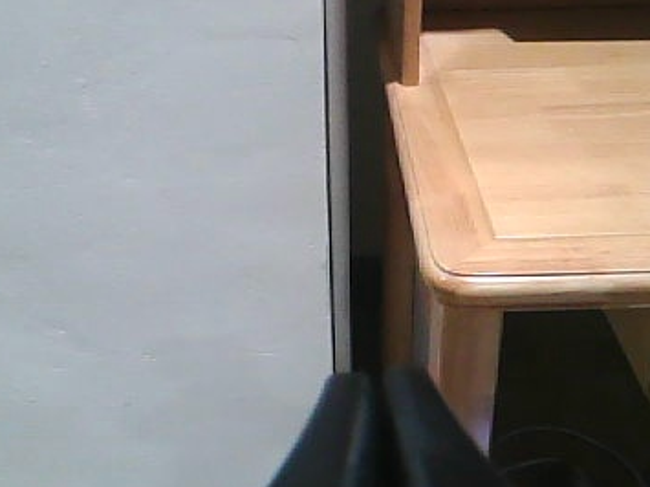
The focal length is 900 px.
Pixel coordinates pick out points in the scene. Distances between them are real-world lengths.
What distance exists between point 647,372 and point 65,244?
0.514 meters

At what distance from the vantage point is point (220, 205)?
0.813m

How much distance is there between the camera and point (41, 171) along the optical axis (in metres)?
0.793

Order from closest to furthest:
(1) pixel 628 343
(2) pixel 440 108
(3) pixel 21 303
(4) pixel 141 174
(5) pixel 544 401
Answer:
1. (1) pixel 628 343
2. (2) pixel 440 108
3. (4) pixel 141 174
4. (3) pixel 21 303
5. (5) pixel 544 401

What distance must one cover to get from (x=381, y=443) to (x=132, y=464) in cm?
90.4

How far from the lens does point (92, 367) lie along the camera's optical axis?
0.897m

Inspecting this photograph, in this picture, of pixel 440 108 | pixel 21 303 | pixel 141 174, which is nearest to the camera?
pixel 440 108

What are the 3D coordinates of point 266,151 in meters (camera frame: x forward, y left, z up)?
(0.788, 0.050, 0.080)

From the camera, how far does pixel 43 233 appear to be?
2.702 ft

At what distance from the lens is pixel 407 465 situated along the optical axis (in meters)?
0.093

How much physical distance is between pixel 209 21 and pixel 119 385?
14.97 inches

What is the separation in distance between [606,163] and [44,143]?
0.461 metres

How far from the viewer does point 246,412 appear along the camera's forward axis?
0.930m

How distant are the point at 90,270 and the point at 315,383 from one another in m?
0.246

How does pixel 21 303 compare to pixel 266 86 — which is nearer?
pixel 266 86

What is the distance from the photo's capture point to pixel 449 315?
541mm

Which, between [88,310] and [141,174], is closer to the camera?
[141,174]

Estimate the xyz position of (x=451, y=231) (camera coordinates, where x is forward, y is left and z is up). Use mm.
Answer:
(554, -78, 7)

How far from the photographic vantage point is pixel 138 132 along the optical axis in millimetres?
776

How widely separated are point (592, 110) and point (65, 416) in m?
0.586

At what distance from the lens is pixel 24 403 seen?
3.005 feet

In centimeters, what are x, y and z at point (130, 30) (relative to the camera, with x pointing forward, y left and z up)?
(73.1, 15.5, 17.1)
